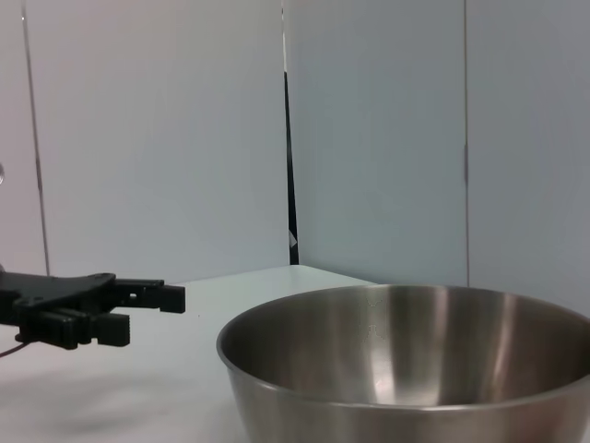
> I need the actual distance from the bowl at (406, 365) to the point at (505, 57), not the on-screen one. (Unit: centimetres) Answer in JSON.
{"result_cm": 39.1}
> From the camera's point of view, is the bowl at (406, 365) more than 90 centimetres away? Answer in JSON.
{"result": false}
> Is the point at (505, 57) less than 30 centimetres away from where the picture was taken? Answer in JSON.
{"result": false}
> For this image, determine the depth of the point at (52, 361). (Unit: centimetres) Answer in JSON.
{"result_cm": 62.5}
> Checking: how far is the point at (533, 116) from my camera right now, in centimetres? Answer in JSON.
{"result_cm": 63.0}
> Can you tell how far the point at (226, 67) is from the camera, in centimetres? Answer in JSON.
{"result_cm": 96.1}
